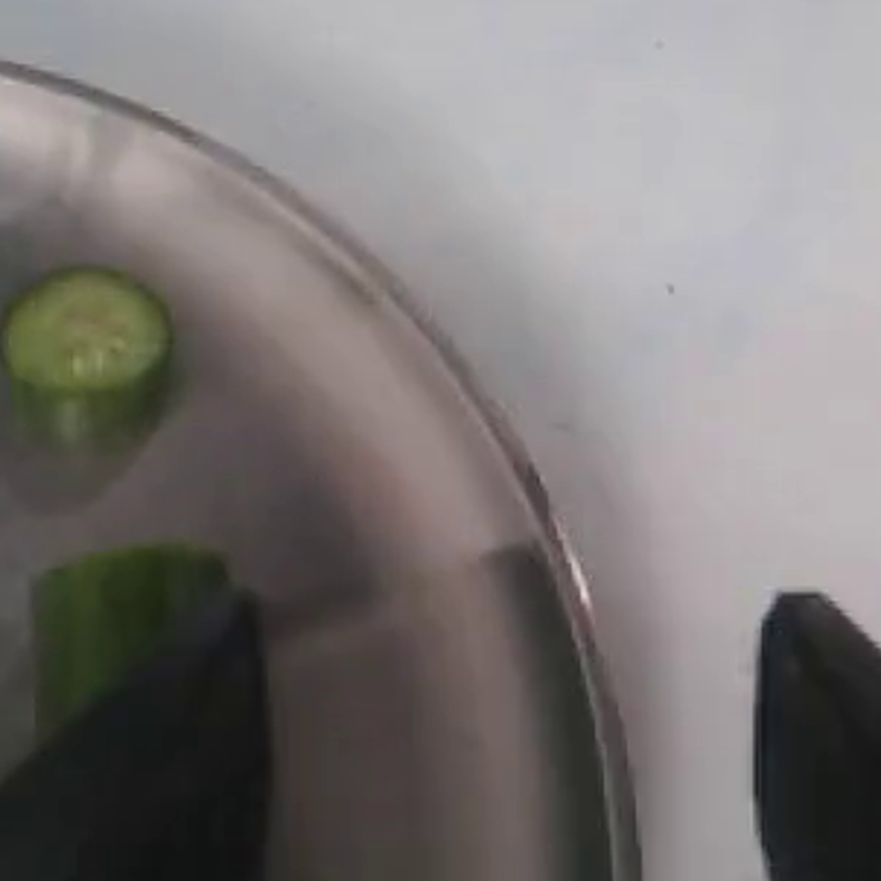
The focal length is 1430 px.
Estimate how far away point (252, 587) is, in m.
0.22
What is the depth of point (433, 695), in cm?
21.0
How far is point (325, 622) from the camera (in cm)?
21.5
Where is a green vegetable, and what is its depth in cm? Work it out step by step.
Pixel: (83, 339)
Edge pixels: (84, 269), (84, 444)
Size in pixels = 444 - 269 = 175 px
True size ≈ 2.9 cm
Distance = focal length × true size / size in pixels = 1430 × 2.9 / 175 = 23.7 cm
